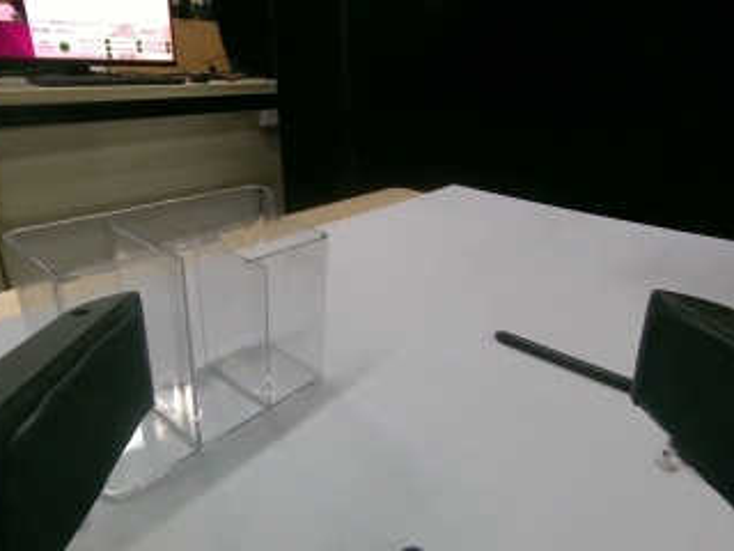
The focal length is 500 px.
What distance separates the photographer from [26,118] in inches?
34.71

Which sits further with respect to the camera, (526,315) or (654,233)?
(654,233)

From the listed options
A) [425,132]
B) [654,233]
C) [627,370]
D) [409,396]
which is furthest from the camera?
[425,132]

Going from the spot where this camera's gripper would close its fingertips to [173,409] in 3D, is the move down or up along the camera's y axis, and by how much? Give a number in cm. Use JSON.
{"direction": "down", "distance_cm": 4.9}

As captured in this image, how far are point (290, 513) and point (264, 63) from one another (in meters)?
2.11

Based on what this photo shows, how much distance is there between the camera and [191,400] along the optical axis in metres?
0.21

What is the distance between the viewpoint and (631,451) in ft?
0.80

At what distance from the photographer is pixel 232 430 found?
23.6 centimetres

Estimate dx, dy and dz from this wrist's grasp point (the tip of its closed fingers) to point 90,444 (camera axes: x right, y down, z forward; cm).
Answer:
(-4.2, 1.6, -4.8)

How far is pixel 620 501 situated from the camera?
0.709ft

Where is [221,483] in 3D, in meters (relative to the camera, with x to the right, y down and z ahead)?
(-0.062, 0.089, 0.209)

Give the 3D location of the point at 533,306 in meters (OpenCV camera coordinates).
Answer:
(0.126, 0.024, 0.385)

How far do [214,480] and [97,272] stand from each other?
0.10m

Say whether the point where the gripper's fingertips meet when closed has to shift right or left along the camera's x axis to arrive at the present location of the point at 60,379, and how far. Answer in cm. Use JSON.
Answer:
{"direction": "left", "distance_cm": 4.2}

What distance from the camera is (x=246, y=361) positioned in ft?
0.75

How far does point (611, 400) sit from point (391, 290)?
0.17 metres

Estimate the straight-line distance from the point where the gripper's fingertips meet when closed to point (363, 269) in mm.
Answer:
318

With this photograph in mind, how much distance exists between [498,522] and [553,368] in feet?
0.42

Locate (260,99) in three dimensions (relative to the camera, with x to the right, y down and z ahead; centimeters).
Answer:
(-28.7, -47.1, 132.0)

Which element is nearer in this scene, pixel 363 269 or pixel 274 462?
pixel 274 462

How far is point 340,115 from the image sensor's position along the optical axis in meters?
1.51

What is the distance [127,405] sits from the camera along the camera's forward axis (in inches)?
2.99

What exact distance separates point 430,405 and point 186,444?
124 millimetres

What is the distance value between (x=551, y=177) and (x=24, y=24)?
1529mm

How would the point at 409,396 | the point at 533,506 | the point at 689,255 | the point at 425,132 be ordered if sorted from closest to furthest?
1. the point at 533,506
2. the point at 409,396
3. the point at 689,255
4. the point at 425,132

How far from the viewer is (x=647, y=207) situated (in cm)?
110.5

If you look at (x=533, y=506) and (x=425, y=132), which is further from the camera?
(x=425, y=132)
